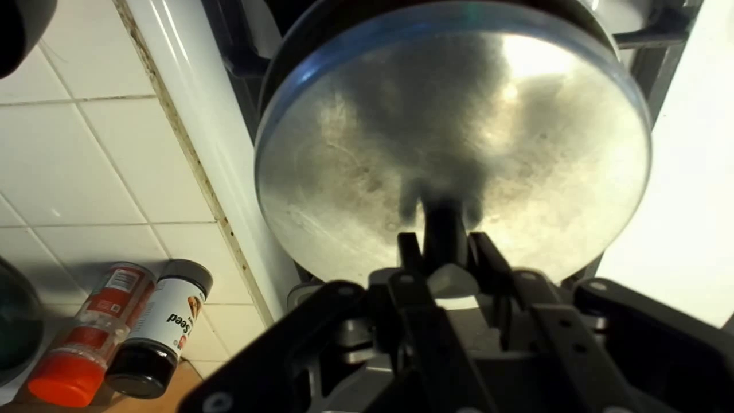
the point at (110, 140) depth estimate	0.30 m
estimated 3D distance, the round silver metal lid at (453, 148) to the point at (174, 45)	0.20 m
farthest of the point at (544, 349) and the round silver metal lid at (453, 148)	the round silver metal lid at (453, 148)
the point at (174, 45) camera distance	0.26 m
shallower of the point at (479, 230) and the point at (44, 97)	the point at (479, 230)
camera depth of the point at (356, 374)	0.12 m
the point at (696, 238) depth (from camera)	0.33 m
